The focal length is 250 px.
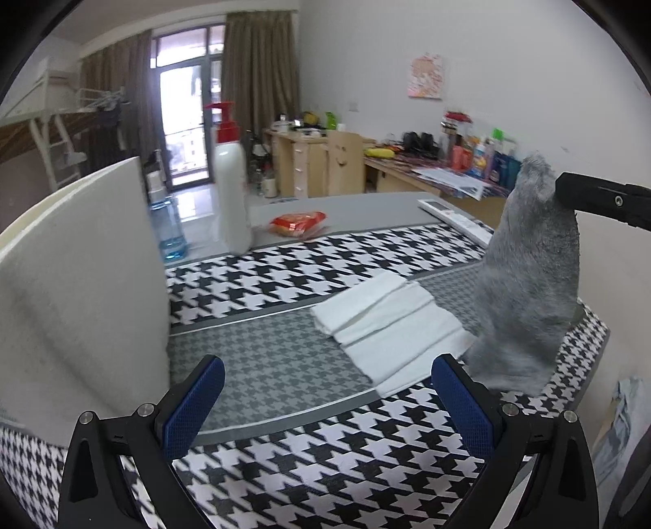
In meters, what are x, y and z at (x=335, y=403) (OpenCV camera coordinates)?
(0.005, 0.087, 0.166)

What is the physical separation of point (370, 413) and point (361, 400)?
1.2 centimetres

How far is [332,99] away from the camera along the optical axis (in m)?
2.104

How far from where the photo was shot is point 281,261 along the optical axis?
1.003 feet

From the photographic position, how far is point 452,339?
21.2 centimetres

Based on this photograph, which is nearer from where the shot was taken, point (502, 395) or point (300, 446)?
point (300, 446)

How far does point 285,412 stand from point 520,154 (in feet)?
4.079

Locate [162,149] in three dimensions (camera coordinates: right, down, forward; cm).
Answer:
(-236.7, -190.8, 263.6)

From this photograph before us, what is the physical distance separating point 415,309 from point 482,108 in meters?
1.246

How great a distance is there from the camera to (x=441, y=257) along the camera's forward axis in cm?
32.6

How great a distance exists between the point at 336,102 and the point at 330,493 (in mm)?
2752

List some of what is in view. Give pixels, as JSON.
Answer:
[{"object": "grey sock", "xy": [529, 285]}]

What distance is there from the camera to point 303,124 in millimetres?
2432

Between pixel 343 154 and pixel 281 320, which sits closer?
pixel 281 320

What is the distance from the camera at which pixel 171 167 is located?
2907 mm

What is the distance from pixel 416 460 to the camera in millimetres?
129

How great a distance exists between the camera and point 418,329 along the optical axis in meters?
0.217

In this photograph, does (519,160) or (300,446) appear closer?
(300,446)
